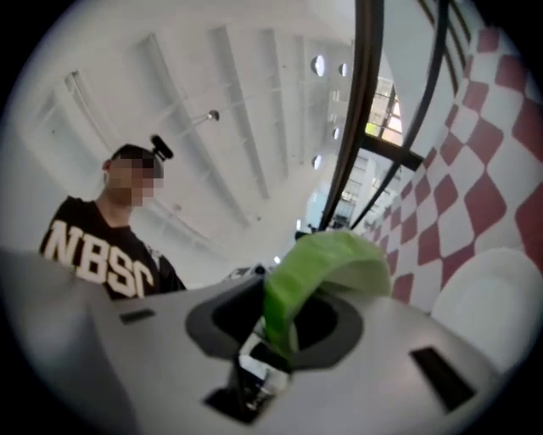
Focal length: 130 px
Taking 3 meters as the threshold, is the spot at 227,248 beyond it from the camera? Yes.
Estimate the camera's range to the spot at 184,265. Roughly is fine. By my estimate, the spot at 184,265 is 3.2 meters from the camera.
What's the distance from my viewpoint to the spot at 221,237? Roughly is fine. The z-distance from the camera to the spot at 221,237 is 4.3 meters.
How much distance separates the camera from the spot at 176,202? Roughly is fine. The spot at 176,202 has a depth from the camera of 2.4 meters.
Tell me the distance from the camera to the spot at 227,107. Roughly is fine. The z-distance from the camera to the spot at 227,107 is 2.5 meters.
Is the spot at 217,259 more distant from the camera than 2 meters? Yes.
